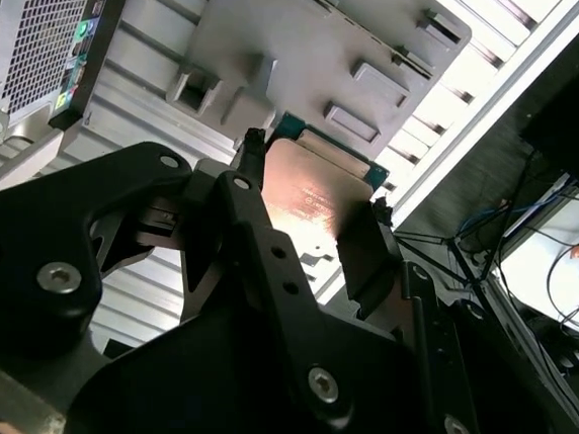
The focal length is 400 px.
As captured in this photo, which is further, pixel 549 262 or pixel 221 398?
pixel 549 262

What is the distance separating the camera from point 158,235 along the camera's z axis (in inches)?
4.06

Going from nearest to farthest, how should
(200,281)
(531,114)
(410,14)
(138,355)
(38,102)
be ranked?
(138,355), (200,281), (38,102), (410,14), (531,114)

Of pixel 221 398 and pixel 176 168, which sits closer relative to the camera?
pixel 221 398

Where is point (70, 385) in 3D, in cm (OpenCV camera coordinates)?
(-3.3, 2.5, 5.8)

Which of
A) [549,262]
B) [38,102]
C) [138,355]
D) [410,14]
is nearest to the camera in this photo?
[138,355]

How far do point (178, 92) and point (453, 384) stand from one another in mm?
335

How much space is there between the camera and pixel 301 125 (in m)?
0.135

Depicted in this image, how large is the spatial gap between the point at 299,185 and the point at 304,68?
268mm

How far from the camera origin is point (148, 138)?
42.4cm

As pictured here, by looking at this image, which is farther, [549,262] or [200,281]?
[549,262]

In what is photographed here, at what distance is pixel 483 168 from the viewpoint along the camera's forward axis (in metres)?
1.396

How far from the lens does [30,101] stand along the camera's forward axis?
298 millimetres

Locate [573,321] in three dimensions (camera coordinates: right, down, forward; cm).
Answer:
(111.5, 41.0, 158.7)

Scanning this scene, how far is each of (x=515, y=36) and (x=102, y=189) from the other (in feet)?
1.352

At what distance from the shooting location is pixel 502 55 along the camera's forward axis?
379mm

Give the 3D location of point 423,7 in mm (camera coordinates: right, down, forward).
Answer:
(118, -184, 352)

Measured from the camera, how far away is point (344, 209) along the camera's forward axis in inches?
5.91

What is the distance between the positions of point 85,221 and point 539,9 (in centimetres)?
42.8

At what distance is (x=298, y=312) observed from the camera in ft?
0.240

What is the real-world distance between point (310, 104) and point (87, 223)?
34.7 centimetres

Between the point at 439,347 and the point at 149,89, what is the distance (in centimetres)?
38.7

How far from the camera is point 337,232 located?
0.155m
